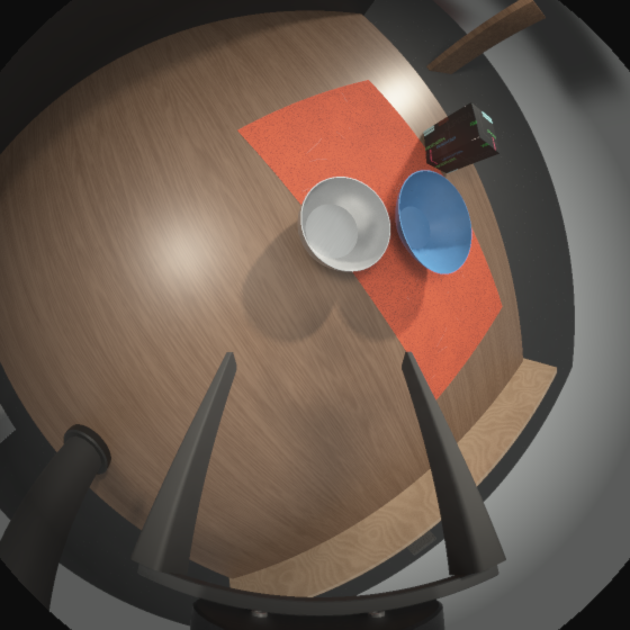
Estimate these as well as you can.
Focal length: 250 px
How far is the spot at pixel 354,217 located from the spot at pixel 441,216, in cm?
around 16.0 cm
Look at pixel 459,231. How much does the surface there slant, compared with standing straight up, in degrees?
around 31 degrees
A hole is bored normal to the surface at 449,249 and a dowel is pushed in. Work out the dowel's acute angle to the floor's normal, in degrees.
around 54 degrees
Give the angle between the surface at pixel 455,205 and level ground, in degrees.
around 61 degrees
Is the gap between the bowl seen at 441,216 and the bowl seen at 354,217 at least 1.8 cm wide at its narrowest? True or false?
false
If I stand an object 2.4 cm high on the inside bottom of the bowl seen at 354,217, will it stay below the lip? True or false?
true
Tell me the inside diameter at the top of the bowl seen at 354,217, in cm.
around 11.3 cm
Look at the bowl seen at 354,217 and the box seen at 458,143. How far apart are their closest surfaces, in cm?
around 19.1 cm
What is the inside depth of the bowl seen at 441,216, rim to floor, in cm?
around 5.9 cm
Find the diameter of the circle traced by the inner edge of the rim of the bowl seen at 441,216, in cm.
around 15.2 cm
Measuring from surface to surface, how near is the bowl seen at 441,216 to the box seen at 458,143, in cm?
around 6.6 cm
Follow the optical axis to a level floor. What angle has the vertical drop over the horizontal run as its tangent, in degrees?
around 71 degrees
